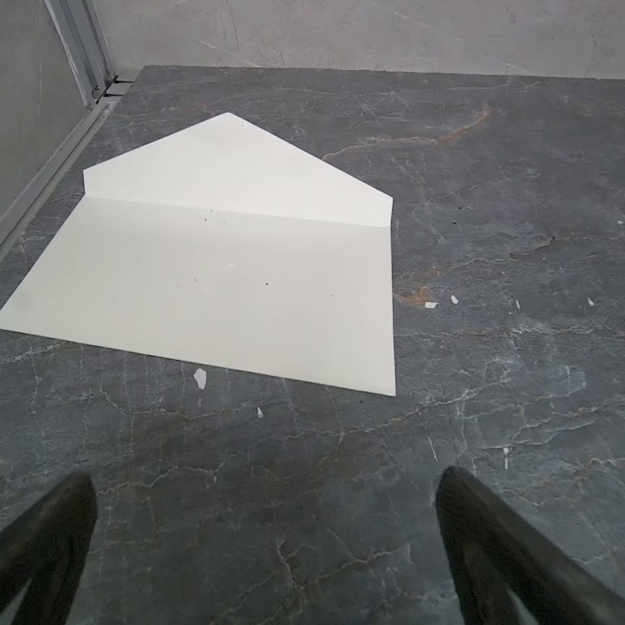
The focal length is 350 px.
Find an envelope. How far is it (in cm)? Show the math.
Position in the image: (216, 257)
Endpoints: (192, 361), (234, 115)
Size in the image = √((234 - 192)² + (361 - 115)²) = 250 px
True size ≈ 14.4 cm
Depth = focal length · true size / size in the image = 350 · 14.4 / 250 = 20.2 cm
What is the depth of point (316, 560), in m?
0.131
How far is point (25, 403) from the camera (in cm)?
17.0
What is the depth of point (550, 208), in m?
0.234
